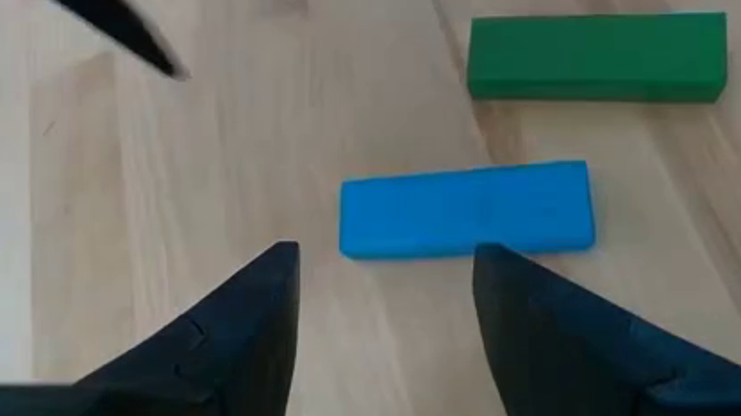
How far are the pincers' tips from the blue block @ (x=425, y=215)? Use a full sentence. From the fingertips, the distance to the blue block @ (x=425, y=215) comes to 3 inches.
